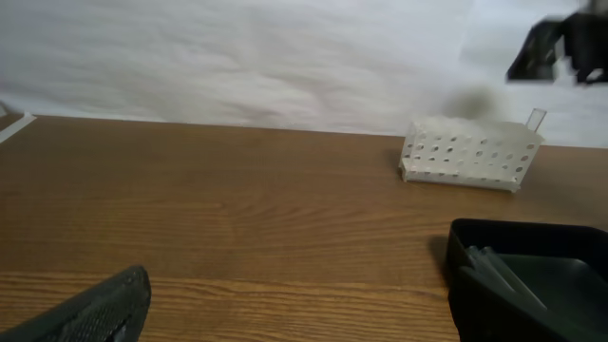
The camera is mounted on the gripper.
Compute the depth of the plain pale wall near [237, 57] in camera coordinates. Use millimeters. Number only. 564
Compute the depth of point [374, 193] in camera coordinates. Use millimeters. Number only. 449
Compute the depth of point [287, 256] in camera coordinates. Use millimeters. Number only. 336
